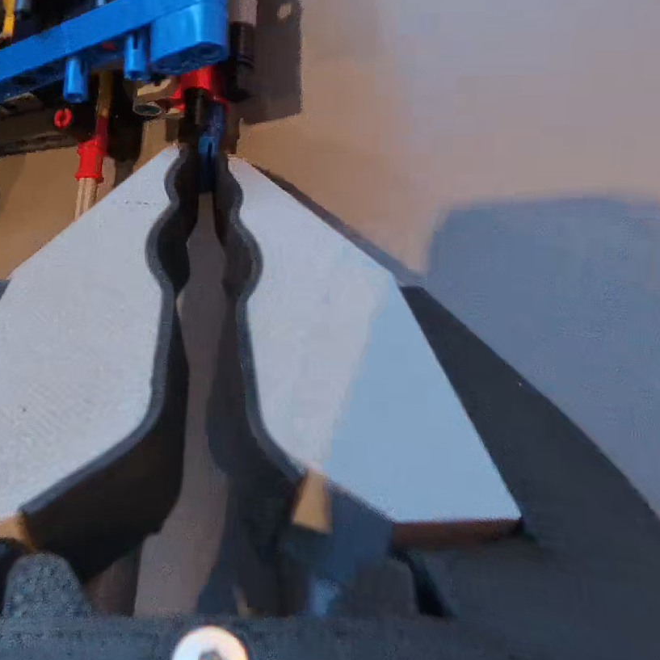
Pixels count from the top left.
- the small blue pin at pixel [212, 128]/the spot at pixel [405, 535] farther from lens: small blue pin at pixel [212, 128]
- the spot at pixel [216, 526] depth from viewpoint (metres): 0.149
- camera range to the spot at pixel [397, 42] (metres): 0.143
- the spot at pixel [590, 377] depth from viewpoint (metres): 0.128
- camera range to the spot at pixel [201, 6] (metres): 0.103
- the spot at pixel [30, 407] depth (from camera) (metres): 0.073
